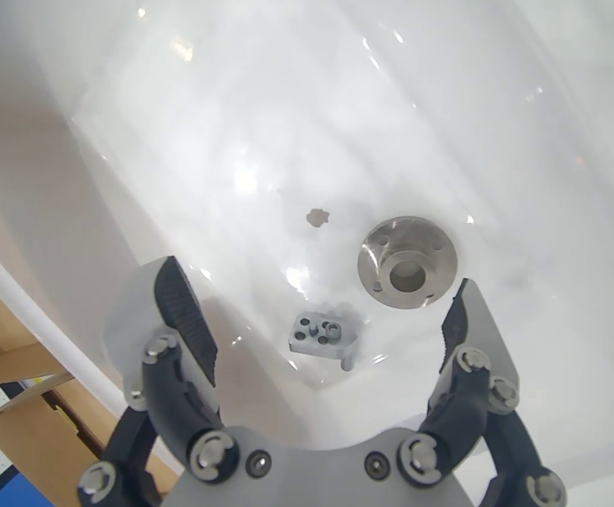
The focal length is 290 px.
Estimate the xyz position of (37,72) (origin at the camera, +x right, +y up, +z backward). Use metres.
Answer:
(-0.169, 0.115, -0.165)

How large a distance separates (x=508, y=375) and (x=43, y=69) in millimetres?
287

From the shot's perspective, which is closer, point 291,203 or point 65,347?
point 65,347

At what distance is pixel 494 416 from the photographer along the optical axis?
77 mm

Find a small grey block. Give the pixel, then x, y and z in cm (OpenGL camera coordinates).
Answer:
(323, 338), at (1.0, -5.2, -17.2)

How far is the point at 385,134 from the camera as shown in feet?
0.486

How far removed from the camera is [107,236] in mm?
164

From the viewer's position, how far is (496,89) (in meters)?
0.132

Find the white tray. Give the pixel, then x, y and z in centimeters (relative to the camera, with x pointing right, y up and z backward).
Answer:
(285, 101), at (-1.1, 8.0, -15.2)

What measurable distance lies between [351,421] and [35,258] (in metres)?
0.225

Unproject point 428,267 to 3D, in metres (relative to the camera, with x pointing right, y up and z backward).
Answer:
(0.062, -0.007, -0.147)

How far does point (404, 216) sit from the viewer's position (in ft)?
0.518

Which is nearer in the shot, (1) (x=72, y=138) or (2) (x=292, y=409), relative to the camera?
(1) (x=72, y=138)

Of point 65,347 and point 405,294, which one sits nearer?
point 65,347

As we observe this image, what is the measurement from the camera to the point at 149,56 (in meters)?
0.158

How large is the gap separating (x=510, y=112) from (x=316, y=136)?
9.4cm

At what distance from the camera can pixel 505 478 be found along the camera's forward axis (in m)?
0.065

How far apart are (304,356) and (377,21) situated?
0.197m

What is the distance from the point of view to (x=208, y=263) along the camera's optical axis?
192mm
